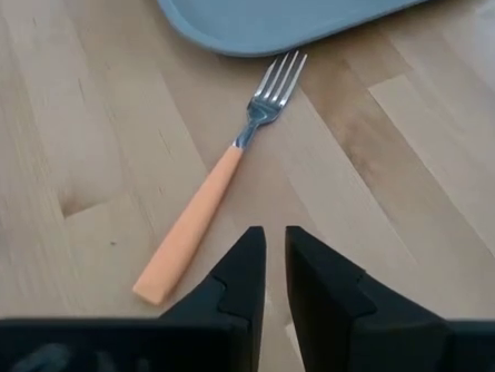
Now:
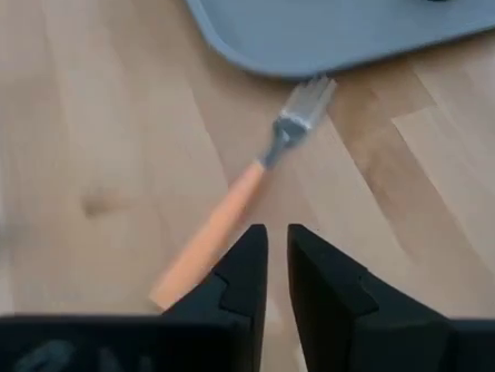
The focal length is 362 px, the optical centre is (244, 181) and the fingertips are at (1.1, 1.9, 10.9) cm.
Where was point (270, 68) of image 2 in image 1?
[243, 48]
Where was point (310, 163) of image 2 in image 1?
[288, 139]
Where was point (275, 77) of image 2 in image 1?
[249, 56]
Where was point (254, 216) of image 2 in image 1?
[235, 196]
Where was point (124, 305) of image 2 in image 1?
[110, 302]
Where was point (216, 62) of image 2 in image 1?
[185, 47]
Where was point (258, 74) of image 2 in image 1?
[231, 54]
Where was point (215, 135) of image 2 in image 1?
[189, 120]
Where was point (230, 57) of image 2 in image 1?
[199, 40]
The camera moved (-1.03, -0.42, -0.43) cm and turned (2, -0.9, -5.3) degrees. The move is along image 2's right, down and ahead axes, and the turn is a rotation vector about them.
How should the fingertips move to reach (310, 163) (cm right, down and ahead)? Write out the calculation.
Match in image 1: (288, 139)
Lens distortion: small
Corrected for the turn = (288, 139) rotated by (-2, 0.9, 5.3) degrees = (297, 156)
Parallax in x = 297 - 310 = -13 px
Pixels from centre = 297 - 244 = 53 px
Depth = (focal length * move right - pixels from centre * move ahead) / parallax = (362 * (-1.03) - 53 * (-0.43)) / (-13) = (-372.86 - (-22.79)) / (-13) = -350.07 / (-13) = 26.9 cm
Right of the camera = (x - centre x) * depth / focal length = (310 - 244) * 26.9 / 362 = 4.9 cm
Down from the camera = (y - centre y) * depth / focal length = (163 - 181) * 26.9 / 362 = -1.3 cm
Offset = (right, down, depth) - fingertips = (4.9, -1.3, 26.9) - (1.1, 1.9, 10.9) = (3.8, -3.2, 16.0) cm
Would closing now pinch that exact spot? no
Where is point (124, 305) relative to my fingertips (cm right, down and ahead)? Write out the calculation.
Match in image 1: (110, 302)
Lens distortion: small
Corrected for the turn = (110, 302) rotated by (-2, 0.9, 5.3) degrees = (104, 303)
Parallax in x = 104 - 124 = -20 px
Pixels from centre = 104 - 244 = -140 px
Depth = (focal length * move right - pixels from centre * move ahead) / parallax = (362 * (-1.03) - (-140) * (-0.43)) / (-20) = (-372.86 - 60.2) / (-20) = -433.06 / (-20) = 21.7 cm
Right of the camera = (x - centre x) * depth / focal length = (124 - 244) * 21.7 / 362 = -7.2 cm
Down from the camera = (y - centre y) * depth / focal length = (305 - 181) * 21.7 / 362 = 7.4 cm
Offset = (right, down, depth) - fingertips = (-7.2, 7.4, 21.7) - (1.1, 1.9, 10.9) = (-8.3, 5.5, 10.8) cm
Would closing now pinch that exact spot? no
